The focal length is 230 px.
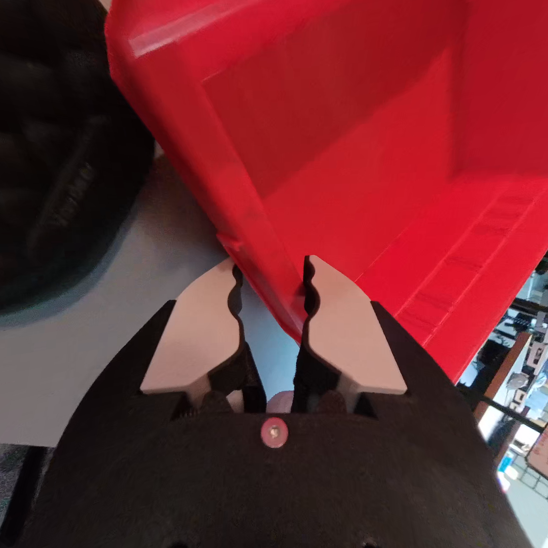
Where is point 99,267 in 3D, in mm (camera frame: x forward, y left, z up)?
(108, 82, 3)

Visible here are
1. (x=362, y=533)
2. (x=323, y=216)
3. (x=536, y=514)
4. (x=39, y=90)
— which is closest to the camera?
(x=362, y=533)

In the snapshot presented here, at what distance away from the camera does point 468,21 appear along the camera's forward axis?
0.180 metres

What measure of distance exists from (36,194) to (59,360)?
8.0 cm

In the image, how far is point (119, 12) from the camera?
0.049 m

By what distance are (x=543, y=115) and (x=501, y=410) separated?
1046 mm

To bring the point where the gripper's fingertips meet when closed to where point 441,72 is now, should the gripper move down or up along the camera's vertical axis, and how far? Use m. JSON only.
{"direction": "up", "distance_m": 0.154}

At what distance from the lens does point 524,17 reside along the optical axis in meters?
0.162

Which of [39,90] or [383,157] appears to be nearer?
[39,90]

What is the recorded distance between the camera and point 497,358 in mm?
1077

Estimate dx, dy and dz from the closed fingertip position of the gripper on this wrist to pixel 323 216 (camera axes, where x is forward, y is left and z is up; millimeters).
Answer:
(25, -37, 34)

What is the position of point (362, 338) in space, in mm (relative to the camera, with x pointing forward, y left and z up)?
(78, -30, -22)

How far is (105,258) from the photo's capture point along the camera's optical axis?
0.109 m

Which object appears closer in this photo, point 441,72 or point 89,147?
point 89,147

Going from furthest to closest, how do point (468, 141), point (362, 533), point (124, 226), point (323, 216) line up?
point (468, 141) → point (323, 216) → point (124, 226) → point (362, 533)

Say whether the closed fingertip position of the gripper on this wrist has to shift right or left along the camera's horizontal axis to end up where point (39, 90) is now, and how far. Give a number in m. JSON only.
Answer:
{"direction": "left", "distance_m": 0.071}

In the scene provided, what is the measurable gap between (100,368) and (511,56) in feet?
1.160

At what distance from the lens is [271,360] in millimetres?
193

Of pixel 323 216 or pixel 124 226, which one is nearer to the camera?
pixel 124 226

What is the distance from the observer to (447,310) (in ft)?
0.569

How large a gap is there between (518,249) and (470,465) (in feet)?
0.682

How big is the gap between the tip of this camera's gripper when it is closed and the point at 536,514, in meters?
6.279

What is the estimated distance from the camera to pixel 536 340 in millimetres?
2881

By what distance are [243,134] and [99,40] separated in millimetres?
61

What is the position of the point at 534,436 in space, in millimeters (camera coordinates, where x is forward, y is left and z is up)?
(2901, -3283, -2047)

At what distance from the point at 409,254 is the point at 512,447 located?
16.427 feet

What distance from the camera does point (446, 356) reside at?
15.7 centimetres
